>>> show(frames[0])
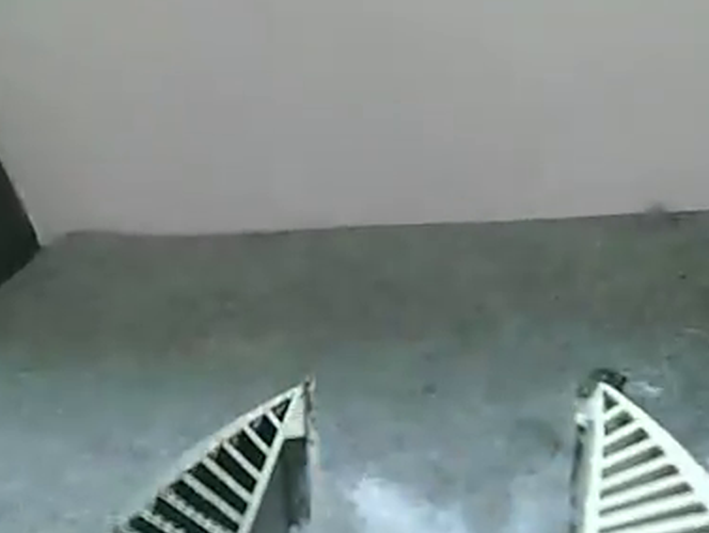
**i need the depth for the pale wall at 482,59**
~473 mm

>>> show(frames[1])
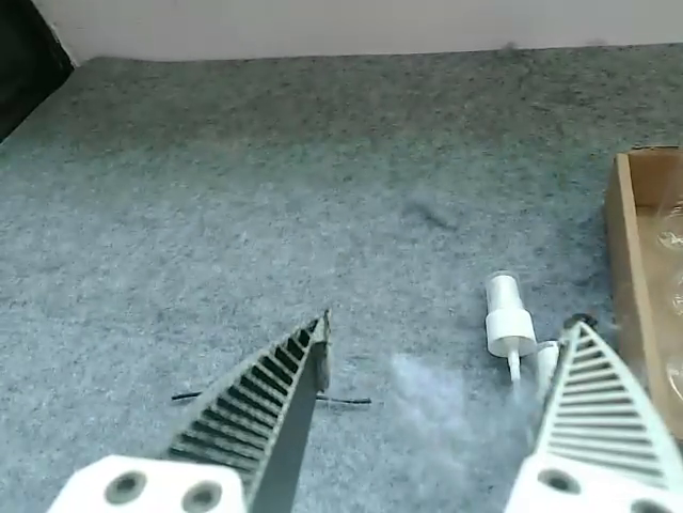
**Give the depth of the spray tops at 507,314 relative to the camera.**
~235 mm

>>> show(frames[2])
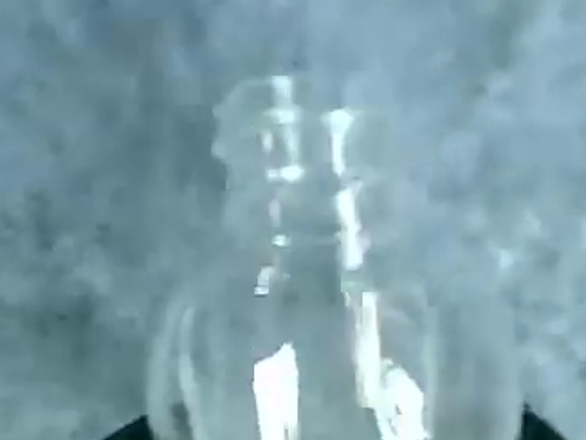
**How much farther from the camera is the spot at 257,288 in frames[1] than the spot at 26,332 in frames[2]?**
183 mm

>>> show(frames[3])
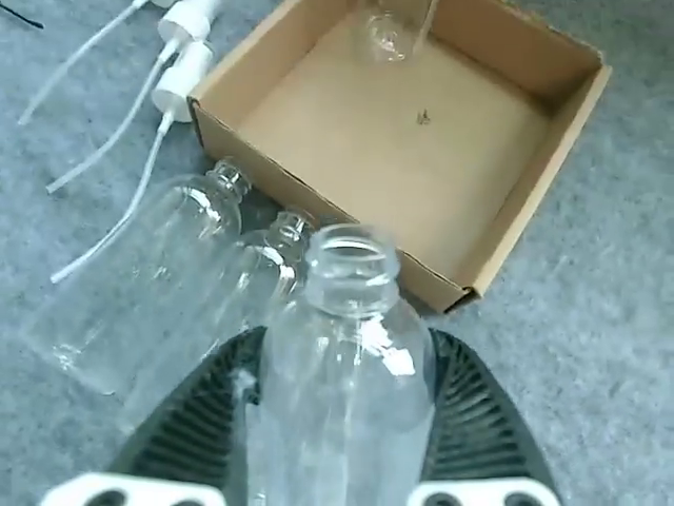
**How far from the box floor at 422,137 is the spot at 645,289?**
~140 mm

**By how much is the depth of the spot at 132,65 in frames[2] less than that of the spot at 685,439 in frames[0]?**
253 mm

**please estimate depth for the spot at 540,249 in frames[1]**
~277 mm

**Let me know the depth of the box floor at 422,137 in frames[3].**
~260 mm

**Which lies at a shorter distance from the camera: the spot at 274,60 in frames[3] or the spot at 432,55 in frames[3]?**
The spot at 274,60 in frames[3]

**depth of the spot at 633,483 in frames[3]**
~211 mm

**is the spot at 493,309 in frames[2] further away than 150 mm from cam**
No

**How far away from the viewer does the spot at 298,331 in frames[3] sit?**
~99 mm

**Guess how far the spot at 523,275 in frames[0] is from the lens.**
~470 mm

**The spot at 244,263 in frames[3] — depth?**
~225 mm

